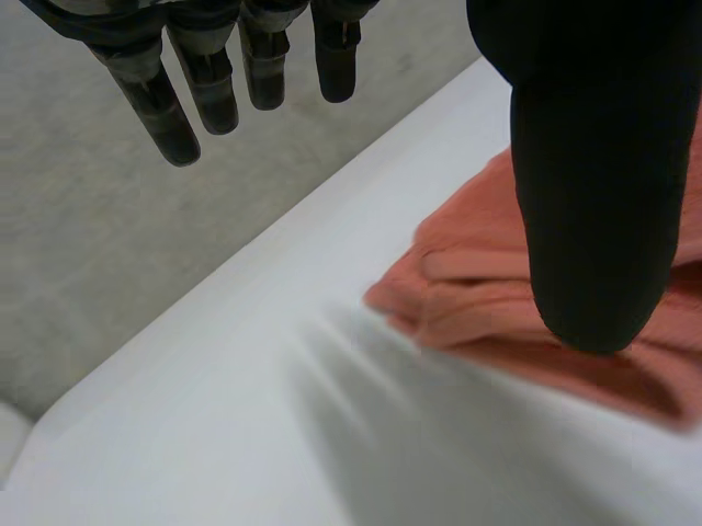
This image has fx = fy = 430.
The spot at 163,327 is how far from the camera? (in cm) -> 58.0 centimetres.
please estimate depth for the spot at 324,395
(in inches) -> 10.5 inches.
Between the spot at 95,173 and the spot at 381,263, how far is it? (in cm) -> 43.9 centimetres.
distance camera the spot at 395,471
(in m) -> 0.196 metres.
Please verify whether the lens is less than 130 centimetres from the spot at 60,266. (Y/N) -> Y.
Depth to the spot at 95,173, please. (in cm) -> 57.2 centimetres.
